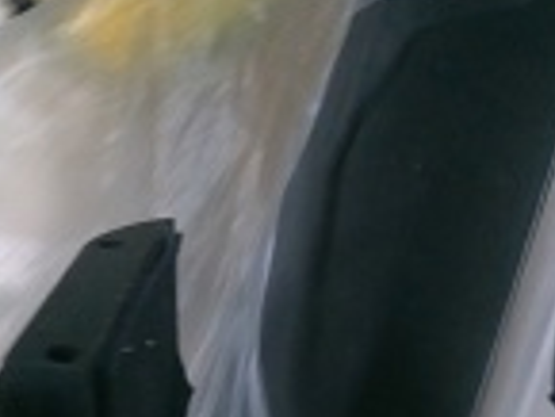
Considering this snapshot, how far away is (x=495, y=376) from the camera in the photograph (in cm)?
19.5

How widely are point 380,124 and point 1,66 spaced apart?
0.113m

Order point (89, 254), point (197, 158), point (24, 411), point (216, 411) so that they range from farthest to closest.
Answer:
point (197, 158) → point (216, 411) → point (89, 254) → point (24, 411)

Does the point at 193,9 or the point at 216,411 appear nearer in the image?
the point at 216,411

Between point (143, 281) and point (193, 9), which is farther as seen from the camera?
point (193, 9)

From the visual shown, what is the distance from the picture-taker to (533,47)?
0.198 m

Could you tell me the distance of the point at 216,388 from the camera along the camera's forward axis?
0.656 feet

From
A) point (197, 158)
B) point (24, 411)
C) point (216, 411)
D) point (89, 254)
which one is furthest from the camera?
point (197, 158)

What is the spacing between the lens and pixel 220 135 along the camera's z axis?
223mm

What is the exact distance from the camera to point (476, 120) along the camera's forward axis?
192 mm

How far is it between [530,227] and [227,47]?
0.096 meters

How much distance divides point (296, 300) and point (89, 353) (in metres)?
0.111

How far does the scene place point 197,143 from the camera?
0.224m

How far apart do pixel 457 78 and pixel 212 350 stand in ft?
0.287

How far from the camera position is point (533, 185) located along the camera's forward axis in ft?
0.628

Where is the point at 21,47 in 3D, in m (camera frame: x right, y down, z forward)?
(-0.071, -0.044, 0.240)

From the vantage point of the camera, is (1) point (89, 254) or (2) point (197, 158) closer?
(1) point (89, 254)

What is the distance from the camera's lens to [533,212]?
0.628 ft

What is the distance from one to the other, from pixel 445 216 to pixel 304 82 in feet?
0.194

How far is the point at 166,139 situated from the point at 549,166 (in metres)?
0.099

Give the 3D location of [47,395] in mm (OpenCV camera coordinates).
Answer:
(-21, 17, 75)

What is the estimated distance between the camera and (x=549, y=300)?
0.201m

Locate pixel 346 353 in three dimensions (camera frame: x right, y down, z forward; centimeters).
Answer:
(1.5, 3.2, 17.9)
